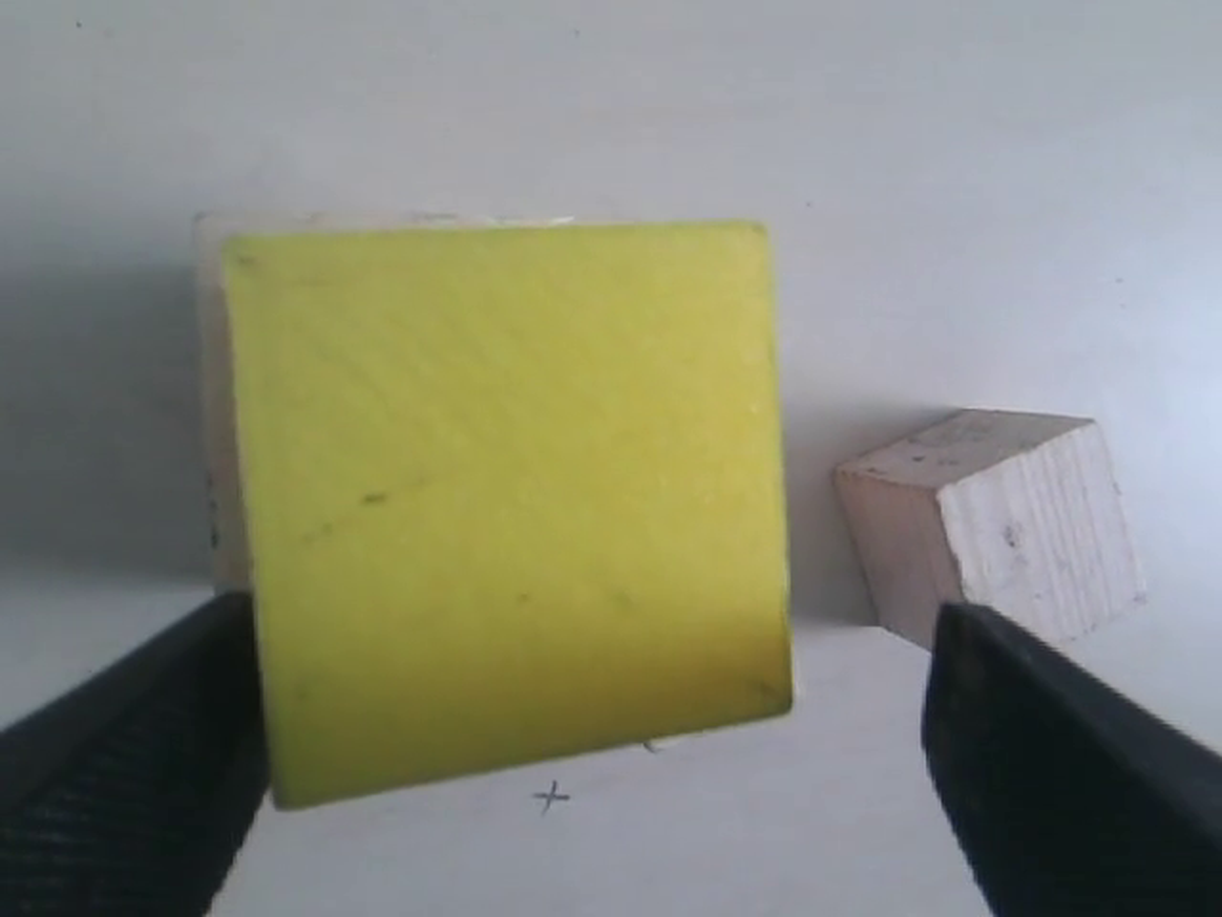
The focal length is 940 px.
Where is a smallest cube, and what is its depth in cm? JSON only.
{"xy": [995, 511], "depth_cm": 22.3}
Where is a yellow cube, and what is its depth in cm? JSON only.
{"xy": [510, 430], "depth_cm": 9.9}
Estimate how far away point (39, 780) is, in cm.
7.3
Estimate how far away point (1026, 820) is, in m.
0.095
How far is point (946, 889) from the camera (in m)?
0.286
